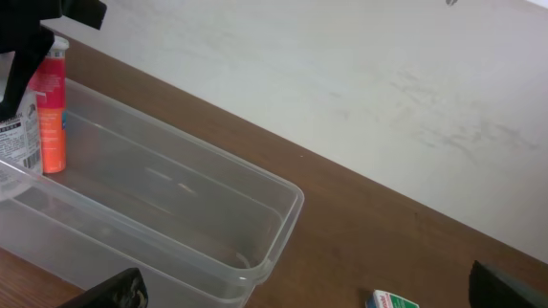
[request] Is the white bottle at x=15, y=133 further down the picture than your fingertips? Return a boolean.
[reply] False.
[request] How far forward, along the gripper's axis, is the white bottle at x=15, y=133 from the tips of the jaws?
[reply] That'd be 192 mm.
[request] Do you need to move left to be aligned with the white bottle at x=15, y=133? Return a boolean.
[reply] true
